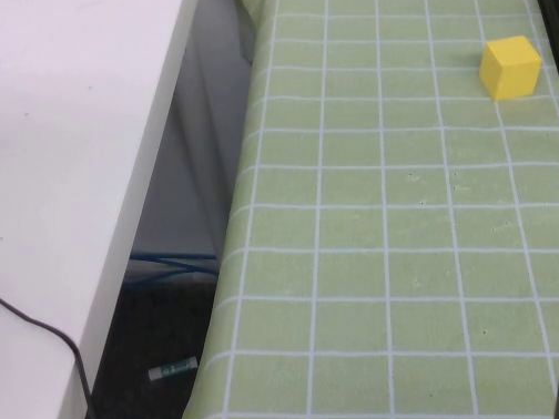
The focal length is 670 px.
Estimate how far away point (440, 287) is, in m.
0.455
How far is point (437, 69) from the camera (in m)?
0.618
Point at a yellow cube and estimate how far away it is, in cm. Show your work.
Location: (511, 64)
Opposite edges: (479, 74), (540, 61)
Apparent size = sqrt((540 - 479)^2 + (74 - 61)^2) = 62 px
Real size ≈ 5.5 cm
Depth = focal length * real size / apparent size = 670 * 5.5 / 62 = 59.4 cm
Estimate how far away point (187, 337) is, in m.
1.484
